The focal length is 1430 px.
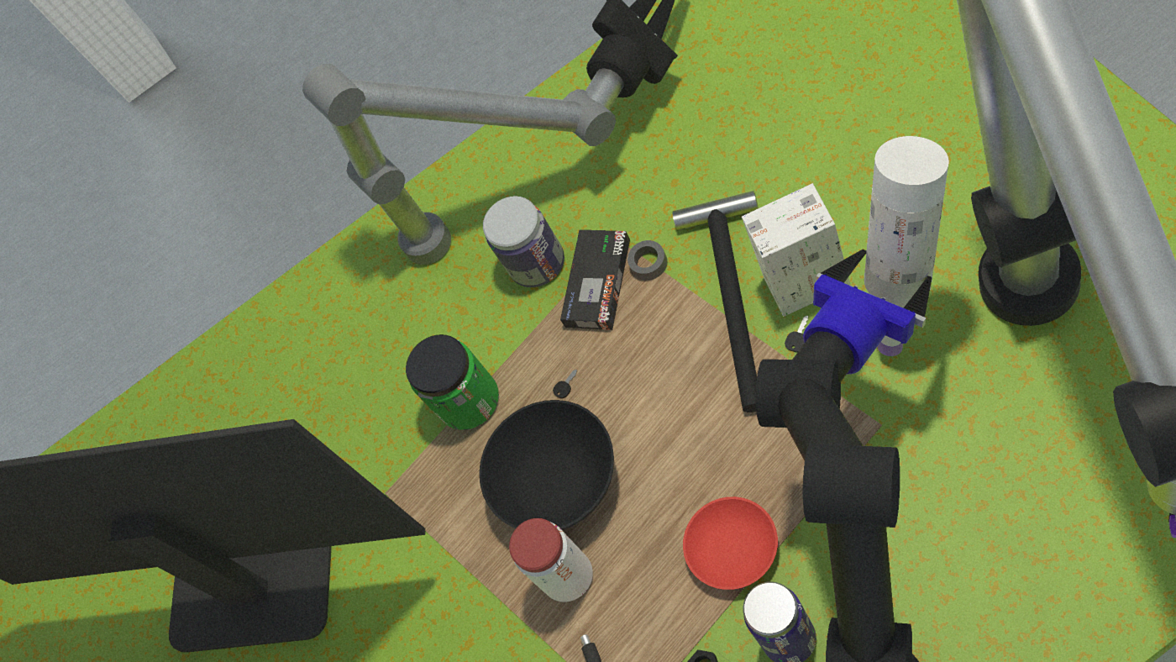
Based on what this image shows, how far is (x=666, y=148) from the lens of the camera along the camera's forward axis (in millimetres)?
1970

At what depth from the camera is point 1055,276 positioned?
1682 millimetres

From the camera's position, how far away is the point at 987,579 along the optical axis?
1601mm

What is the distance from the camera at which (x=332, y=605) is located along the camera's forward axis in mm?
1811

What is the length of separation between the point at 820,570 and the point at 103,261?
2.27m

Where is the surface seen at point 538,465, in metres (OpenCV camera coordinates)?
(-0.062, 0.170, 1.809)

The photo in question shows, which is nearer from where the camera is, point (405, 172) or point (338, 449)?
point (338, 449)

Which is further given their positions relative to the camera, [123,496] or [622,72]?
[622,72]

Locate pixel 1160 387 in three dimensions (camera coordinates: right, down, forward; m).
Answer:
(0.473, 0.047, 1.184)

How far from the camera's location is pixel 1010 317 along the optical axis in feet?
5.60

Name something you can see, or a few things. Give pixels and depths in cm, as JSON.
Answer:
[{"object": "jar", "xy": [779, 622], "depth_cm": 150.5}, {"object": "bowl", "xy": [547, 464], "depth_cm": 180.6}]

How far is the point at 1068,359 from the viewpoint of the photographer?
1685 millimetres

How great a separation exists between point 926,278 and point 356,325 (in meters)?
0.80

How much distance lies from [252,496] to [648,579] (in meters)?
0.47

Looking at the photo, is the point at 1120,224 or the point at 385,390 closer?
the point at 1120,224

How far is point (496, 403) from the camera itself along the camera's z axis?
73.15 inches

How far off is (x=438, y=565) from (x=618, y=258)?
18.10 inches

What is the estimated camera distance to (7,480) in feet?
4.94
